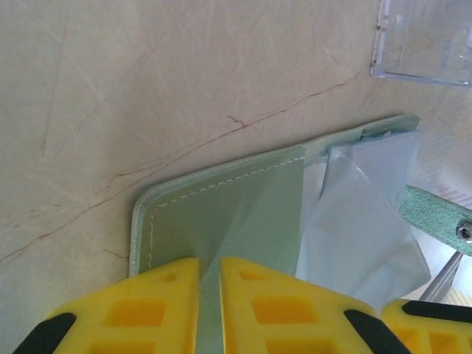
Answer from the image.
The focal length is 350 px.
> Compared to the tray @ (425,15), does the card holder @ (228,212) lie to the left or the right in this wrist-camera image?
Left.
> To be placed on the card holder @ (228,212), does the tray @ (425,15) have to go down or up in the frame?
Down.
